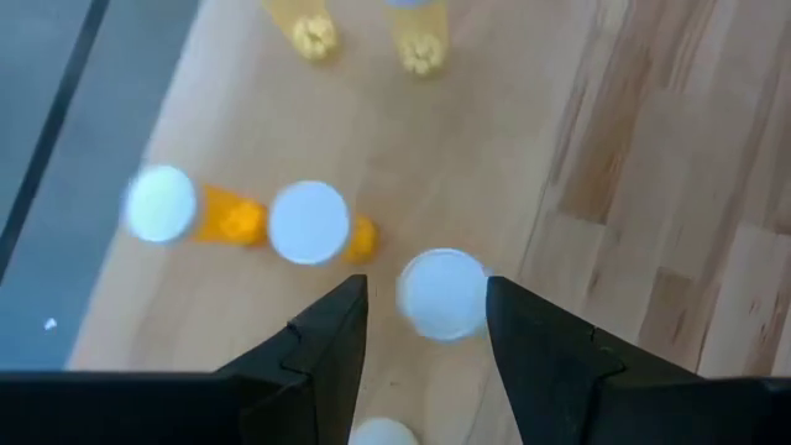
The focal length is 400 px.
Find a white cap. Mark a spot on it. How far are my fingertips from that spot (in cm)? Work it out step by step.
Where the fingertips would meet: pixel (435, 296), depth ~ 11.0 cm
White cap: pixel (309, 210), depth ~ 12.5 cm
Forward = object depth - fingertip depth = 12.5 - 11.0 = 1.5 cm
Right of the fingertips ~ -3.8 cm
Down from the fingertips ~ -2.4 cm
Distance = sqrt(forward**2 + right**2 + down**2) = sqrt(1.5**2 + (-3.8)**2 + (-2.4)**2) = 4.7 cm
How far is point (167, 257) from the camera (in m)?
0.20
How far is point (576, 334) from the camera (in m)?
0.07
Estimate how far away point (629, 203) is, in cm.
30.8
